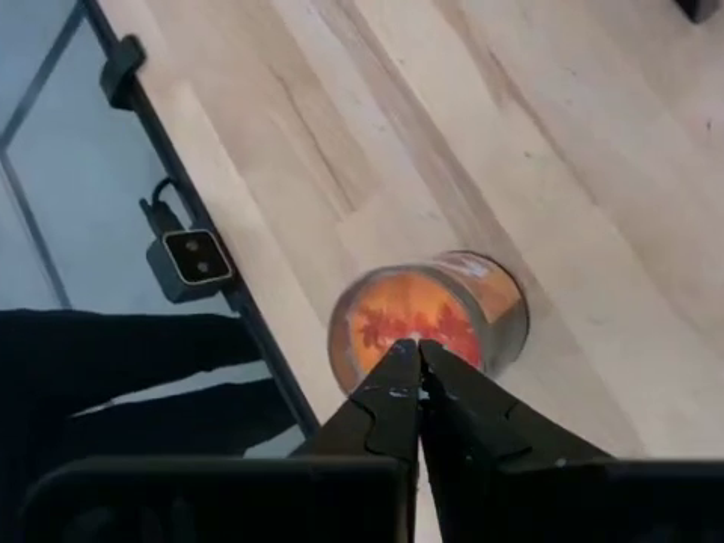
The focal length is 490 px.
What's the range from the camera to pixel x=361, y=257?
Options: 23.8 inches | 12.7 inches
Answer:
12.7 inches
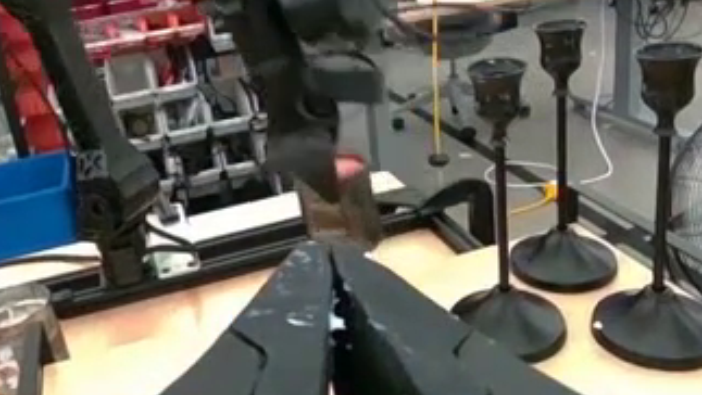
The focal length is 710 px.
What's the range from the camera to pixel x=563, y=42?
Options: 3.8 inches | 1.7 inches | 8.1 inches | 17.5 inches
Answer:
17.5 inches
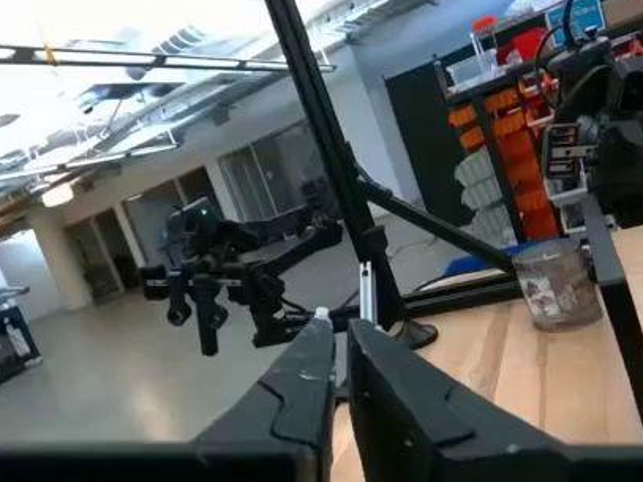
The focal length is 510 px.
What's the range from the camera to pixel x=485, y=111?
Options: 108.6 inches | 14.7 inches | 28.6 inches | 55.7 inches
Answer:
108.6 inches
